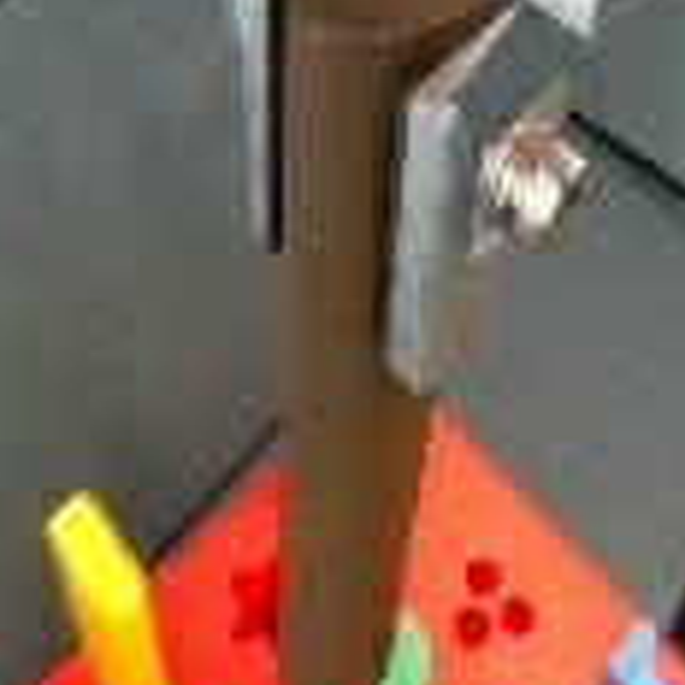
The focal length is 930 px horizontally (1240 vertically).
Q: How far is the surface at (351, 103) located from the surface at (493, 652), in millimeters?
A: 300 millimeters
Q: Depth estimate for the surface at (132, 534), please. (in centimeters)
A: 45.5 centimeters
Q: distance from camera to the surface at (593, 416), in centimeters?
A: 52.3 centimeters
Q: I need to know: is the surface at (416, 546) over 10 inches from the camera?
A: yes
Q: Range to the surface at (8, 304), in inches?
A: 16.8 inches
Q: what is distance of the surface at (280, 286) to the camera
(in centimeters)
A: 51.3 centimeters
